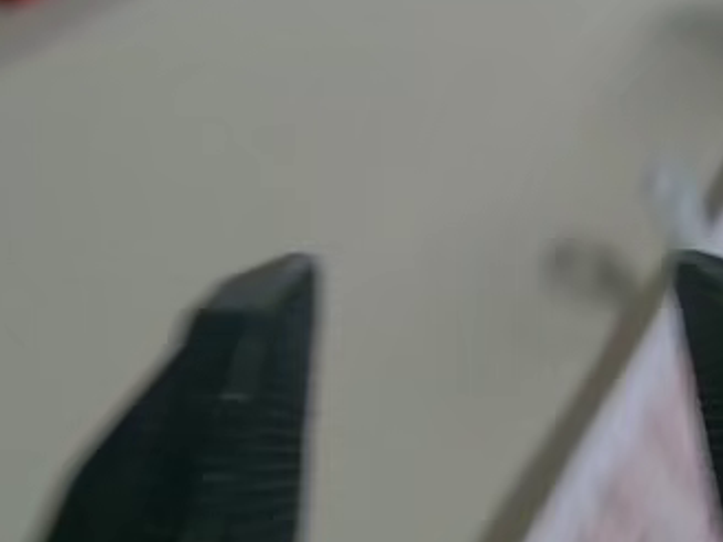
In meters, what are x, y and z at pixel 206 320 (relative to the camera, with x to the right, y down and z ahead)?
(-0.015, 0.005, 0.084)

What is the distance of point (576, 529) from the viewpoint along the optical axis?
0.206m

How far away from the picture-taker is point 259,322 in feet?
0.269

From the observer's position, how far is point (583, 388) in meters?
0.238

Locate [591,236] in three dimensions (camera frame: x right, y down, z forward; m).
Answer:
(0.076, -0.011, 0.283)

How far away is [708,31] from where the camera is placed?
1.282 feet

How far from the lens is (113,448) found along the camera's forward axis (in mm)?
72

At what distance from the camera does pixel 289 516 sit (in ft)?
0.270

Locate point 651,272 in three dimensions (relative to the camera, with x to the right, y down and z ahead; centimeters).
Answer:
(9.1, 0.0, 26.9)

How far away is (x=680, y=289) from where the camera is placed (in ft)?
0.340

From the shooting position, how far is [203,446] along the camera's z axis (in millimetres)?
69

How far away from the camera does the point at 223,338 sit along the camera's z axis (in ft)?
0.263
